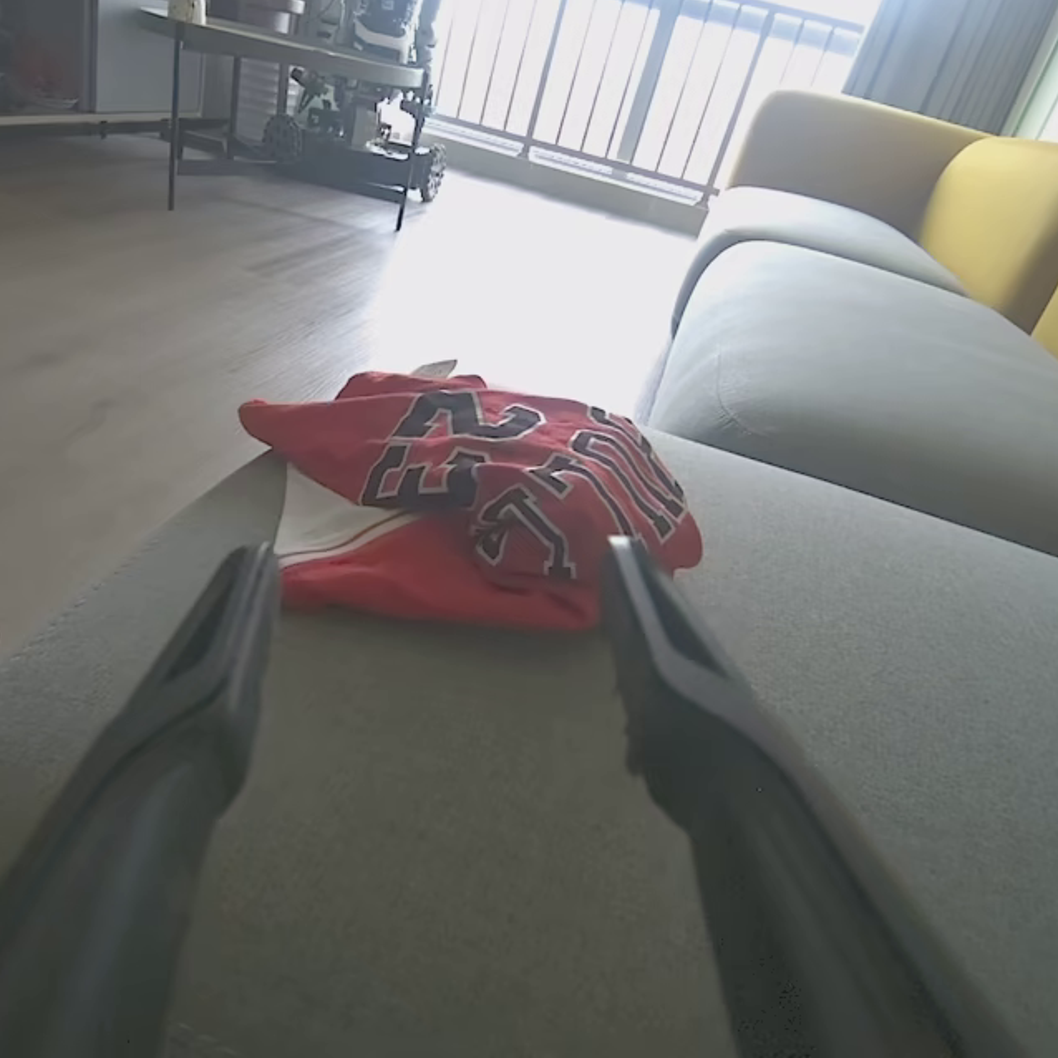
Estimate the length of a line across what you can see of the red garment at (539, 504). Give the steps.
True span: about 19.2 cm
Edges: (289, 490), (687, 513)
Apparent span = sqrt((687 - 289)^2 + (513 - 490)^2) = 399 px
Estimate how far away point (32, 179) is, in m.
2.03
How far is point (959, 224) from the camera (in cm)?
186.7
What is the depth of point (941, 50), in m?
2.62
